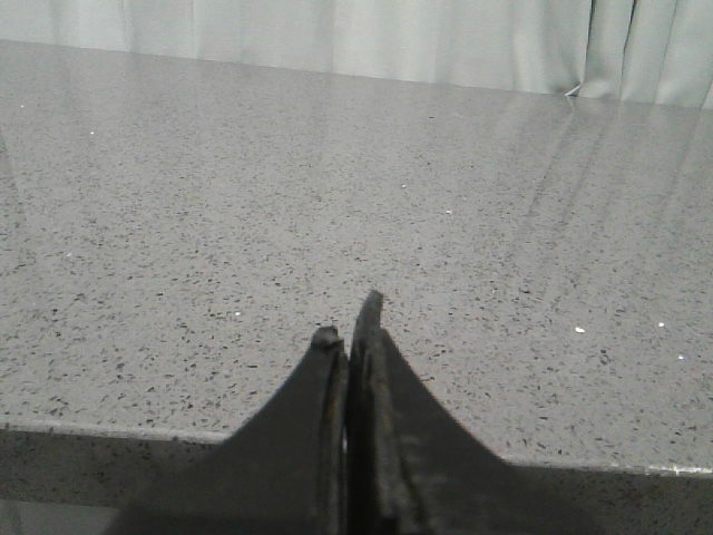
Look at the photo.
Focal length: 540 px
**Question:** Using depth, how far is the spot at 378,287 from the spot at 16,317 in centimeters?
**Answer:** 16.4

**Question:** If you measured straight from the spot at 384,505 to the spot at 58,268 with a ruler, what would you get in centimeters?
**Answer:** 25.8

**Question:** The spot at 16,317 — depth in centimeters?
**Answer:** 23.6

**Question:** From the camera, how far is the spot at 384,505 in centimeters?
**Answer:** 6.4

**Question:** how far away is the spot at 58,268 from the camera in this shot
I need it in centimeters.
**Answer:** 27.2

